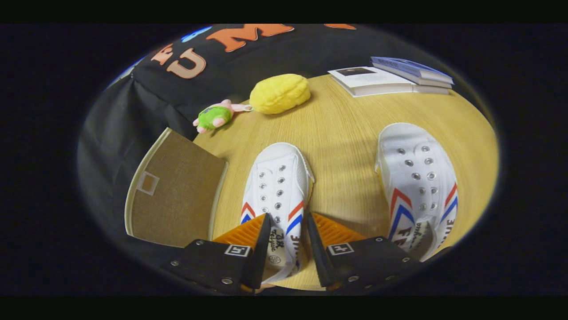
nearer of the spot at (386, 123) and the yellow plush toy @ (279, 94) ... The spot at (386, 123)
the wooden table @ (341, 129) to the yellow plush toy @ (279, 94) dist ... 137 mm
camera depth of the wooden table @ (341, 129) ... 202 mm
the spot at (362, 215) z-depth ... 125 mm
Distance (the spot at (386, 123), the storage box @ (173, 191)) ... 336 mm
depth of the storage box @ (173, 191) ... 167 mm
the spot at (277, 187) z distance from camera ... 147 mm
